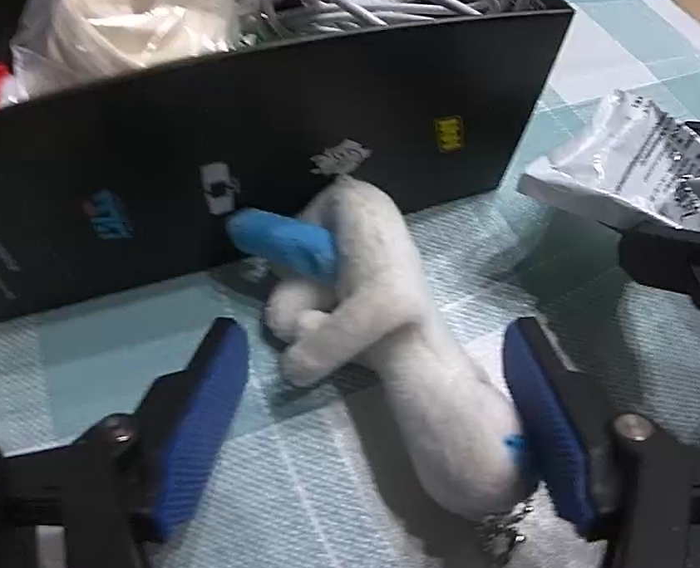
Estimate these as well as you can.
Say the depth of the plush toy at column 398, row 332. (Unit: meters) No need to be exact. Answer in a sentence.
=> The depth is 0.11 m.
does the black box at column 232, row 174 sit further than 0.07 m away from the lens
=> yes
Could you figure out which of pixel column 15, row 189 and pixel column 93, row 270 is farther away? Answer in a sentence.
=> Pixel column 93, row 270 is more distant.
